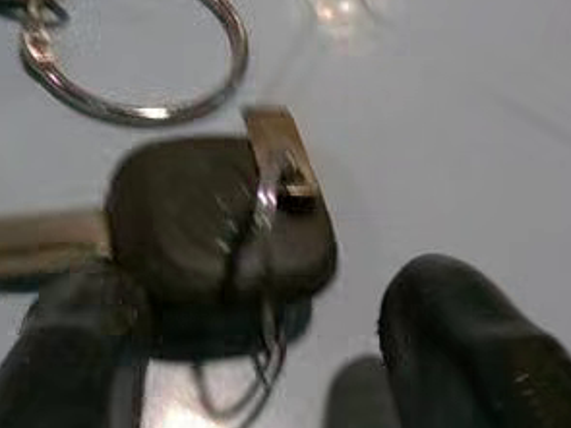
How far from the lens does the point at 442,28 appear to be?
171 mm

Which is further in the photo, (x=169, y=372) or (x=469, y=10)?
(x=469, y=10)

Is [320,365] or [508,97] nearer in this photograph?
[320,365]

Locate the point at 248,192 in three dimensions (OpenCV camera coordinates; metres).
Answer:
(-0.006, -0.003, 0.115)

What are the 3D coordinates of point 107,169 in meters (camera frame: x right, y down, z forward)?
(-0.029, -0.007, 0.127)

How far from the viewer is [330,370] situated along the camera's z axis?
11.7 cm

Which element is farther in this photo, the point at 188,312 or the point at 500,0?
the point at 500,0

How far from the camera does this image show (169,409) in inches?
4.25

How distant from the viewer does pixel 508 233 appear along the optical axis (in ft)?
0.461

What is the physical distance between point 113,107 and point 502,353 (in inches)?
3.32

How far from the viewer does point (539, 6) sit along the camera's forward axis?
183 millimetres

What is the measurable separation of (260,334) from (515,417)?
5.5 centimetres

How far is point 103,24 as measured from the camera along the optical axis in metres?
0.146

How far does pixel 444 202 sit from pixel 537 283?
0.068ft

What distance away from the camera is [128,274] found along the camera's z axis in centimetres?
10.8

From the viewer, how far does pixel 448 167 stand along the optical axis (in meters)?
0.147

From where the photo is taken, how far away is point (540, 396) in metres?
0.068

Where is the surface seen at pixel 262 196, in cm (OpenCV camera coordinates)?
(-0.4, -0.3, 11.5)

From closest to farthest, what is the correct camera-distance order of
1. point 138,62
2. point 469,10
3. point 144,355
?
1. point 144,355
2. point 138,62
3. point 469,10

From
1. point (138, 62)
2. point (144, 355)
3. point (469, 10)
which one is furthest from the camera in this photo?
point (469, 10)

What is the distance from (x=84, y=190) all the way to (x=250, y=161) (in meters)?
0.027

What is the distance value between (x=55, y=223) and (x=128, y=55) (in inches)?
1.57
